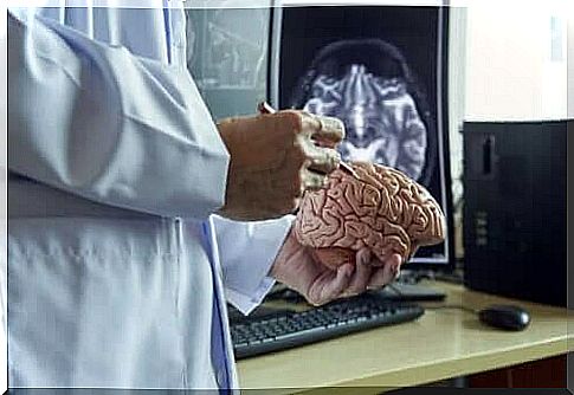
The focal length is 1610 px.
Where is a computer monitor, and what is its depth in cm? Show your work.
Pixel: (373, 89)
Edge pixels: (300, 1), (453, 264)
Size in the image = √((453 - 300)² + (264 - 1)²) = 304 px
Real size ≈ 54.1 cm
Distance from the camera = focal length × real size / size in the image = 1610 × 54.1 / 304 = 286.5 cm
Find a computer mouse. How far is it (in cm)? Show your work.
Pixel: (504, 317)
Edge pixels: (478, 313), (529, 319)
Size in the image = √((529 - 478)² + (319 - 313)²) = 51 px
Real size ≈ 9.9 cm
Distance from the camera = focal length × real size / size in the image = 1610 × 9.9 / 51 = 312.5 cm
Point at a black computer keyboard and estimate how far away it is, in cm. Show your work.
Pixel: (316, 324)
Edge pixels: (233, 338), (420, 308)
Size in the image = √((420 - 233)² + (338 - 308)²) = 189 px
Real size ≈ 34.0 cm
Distance from the camera = focal length × real size / size in the image = 1610 × 34.0 / 189 = 289.6 cm
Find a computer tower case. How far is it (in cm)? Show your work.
Pixel: (515, 208)
Edge pixels: (513, 123), (520, 298)
Size in the image = √((520 - 513)² + (298 - 123)²) = 175 px
Real size ≈ 35.5 cm
Distance from the camera = focal length × real size / size in the image = 1610 × 35.5 / 175 = 326.6 cm
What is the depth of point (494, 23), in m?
2.85
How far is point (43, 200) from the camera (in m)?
2.30
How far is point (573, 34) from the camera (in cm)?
299.6
